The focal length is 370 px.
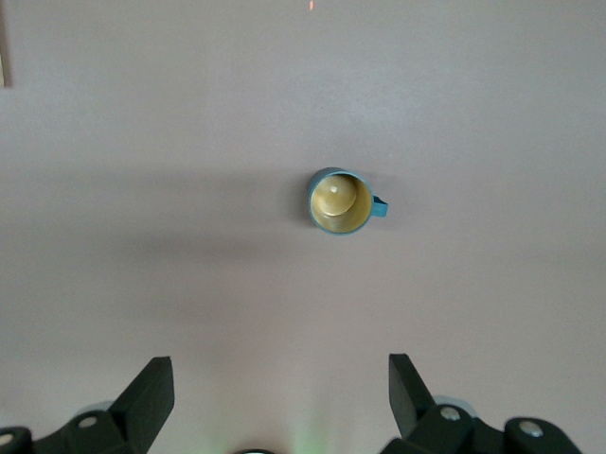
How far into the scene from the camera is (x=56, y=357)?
60.4 cm

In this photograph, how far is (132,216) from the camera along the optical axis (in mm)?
544

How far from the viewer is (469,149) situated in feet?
1.737

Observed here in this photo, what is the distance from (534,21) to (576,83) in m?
0.106

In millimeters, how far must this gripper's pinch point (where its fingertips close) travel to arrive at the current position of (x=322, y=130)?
408

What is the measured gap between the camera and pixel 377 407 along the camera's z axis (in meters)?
0.644

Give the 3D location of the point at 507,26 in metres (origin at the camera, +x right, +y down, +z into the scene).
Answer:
(0.270, -0.271, 0.487)

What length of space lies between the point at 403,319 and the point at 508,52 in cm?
42.0

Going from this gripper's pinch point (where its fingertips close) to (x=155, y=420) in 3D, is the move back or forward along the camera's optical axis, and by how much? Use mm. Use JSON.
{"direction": "back", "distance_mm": 31}

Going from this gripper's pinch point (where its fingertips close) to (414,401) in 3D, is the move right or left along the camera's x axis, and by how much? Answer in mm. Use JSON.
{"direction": "right", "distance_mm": 45}

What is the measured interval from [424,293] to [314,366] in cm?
22.0

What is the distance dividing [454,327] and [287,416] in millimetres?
328

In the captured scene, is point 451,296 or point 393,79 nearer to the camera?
point 393,79

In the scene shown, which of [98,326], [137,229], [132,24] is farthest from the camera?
[98,326]

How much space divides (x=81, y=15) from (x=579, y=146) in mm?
713

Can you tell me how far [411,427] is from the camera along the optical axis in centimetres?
11.5

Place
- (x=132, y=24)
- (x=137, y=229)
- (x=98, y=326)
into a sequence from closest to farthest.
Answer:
(x=132, y=24), (x=137, y=229), (x=98, y=326)

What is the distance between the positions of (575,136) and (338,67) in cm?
35.9

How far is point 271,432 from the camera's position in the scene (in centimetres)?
65.4

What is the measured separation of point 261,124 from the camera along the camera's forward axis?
1.687ft

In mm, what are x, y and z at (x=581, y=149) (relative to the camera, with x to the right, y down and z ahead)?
(406, -115, 532)

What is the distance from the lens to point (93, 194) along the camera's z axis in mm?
534

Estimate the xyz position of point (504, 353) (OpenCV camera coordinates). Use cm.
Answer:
(33.9, 21.3, 62.0)

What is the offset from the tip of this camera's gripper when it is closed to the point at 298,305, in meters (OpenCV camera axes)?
(0.000, 0.065, 0.425)

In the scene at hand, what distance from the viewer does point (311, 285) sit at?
580 mm

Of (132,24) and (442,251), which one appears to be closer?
(132,24)
